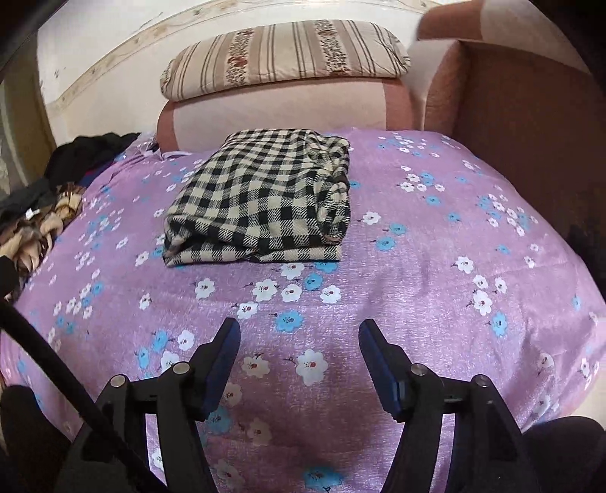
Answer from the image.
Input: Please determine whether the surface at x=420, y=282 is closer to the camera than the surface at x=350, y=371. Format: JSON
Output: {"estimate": false}
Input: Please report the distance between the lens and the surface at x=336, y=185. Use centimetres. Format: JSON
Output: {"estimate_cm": 24}
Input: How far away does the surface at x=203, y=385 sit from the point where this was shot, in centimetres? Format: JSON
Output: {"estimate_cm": 7}
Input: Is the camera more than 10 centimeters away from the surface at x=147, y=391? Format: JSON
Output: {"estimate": false}
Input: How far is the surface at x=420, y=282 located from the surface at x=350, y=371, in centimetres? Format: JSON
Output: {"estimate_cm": 11}
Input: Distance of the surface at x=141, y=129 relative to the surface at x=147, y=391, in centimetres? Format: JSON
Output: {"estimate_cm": 119}
